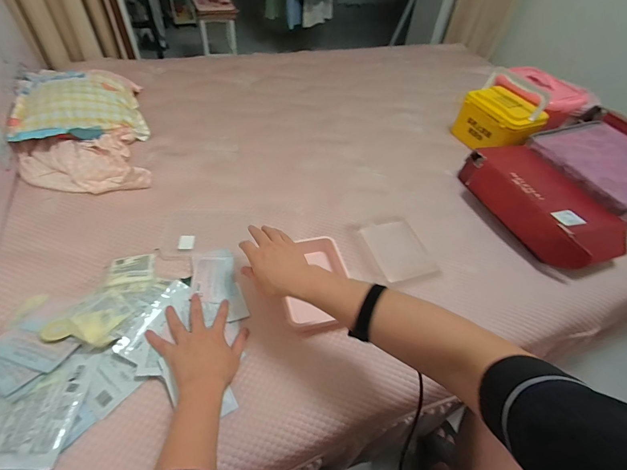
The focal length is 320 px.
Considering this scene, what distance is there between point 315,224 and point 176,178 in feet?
1.29

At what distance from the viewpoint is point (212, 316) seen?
0.59 m

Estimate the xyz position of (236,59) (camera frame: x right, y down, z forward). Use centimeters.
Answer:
(-34.6, -78.6, 141.8)

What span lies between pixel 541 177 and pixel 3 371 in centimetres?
125.1

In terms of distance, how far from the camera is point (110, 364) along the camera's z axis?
1.723 feet

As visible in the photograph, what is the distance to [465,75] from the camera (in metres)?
1.47

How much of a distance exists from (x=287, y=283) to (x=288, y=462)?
0.28m

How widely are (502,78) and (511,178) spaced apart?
42.2 centimetres

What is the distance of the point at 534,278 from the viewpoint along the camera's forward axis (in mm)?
773

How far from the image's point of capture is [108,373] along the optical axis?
0.52 m

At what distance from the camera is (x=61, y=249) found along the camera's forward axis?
680 mm

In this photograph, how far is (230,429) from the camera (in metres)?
0.49

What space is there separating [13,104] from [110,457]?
3.135 feet

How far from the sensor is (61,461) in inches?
17.28

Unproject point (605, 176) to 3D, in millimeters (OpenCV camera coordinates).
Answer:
(780, -156, 848)

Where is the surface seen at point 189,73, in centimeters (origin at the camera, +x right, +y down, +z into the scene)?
(-50.4, -65.4, 128.5)

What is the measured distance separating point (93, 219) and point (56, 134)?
0.34 metres

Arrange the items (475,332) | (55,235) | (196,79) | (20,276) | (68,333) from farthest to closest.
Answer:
(196,79)
(55,235)
(20,276)
(68,333)
(475,332)

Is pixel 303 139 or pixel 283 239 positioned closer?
pixel 283 239

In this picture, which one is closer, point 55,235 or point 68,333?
point 68,333

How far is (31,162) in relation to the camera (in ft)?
2.76

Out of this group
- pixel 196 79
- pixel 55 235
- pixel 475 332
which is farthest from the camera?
pixel 196 79

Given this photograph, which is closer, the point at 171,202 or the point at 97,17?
the point at 171,202
